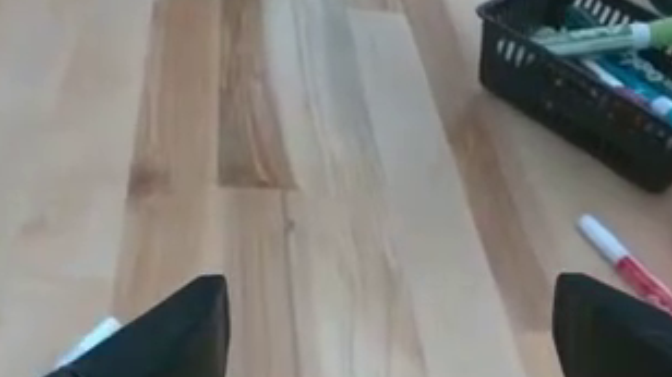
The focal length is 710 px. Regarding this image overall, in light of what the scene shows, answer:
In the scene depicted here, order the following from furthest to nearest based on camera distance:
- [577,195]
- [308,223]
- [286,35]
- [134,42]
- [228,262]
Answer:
[286,35]
[134,42]
[577,195]
[308,223]
[228,262]

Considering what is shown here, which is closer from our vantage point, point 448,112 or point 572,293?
point 572,293

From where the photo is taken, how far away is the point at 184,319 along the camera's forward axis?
0.292ft

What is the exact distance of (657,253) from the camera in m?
0.375

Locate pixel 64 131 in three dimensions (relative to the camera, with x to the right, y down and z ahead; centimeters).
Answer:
(-14.0, -2.9, 36.3)

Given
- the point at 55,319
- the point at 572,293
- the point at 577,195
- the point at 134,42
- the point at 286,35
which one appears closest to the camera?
the point at 572,293

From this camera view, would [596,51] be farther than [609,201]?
Yes

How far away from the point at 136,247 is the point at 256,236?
5.5cm

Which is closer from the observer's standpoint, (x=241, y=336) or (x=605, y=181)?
(x=241, y=336)

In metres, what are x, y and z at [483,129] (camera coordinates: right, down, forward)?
(0.088, -0.035, 0.426)

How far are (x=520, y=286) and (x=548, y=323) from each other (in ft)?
0.074

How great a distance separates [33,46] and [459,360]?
0.296 metres

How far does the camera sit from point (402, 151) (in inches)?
15.68

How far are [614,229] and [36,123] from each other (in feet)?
1.018

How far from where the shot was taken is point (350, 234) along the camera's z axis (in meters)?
0.348

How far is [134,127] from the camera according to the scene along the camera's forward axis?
0.375 m

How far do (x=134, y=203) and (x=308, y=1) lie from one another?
228mm

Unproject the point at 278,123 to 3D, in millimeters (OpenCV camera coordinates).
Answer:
(-32, -37, 397)

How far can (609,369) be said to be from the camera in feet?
0.293

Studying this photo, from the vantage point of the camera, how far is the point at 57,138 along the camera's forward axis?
0.359 m

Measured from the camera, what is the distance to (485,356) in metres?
0.310

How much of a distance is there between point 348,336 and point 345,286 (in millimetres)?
27

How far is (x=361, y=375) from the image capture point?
0.292 metres
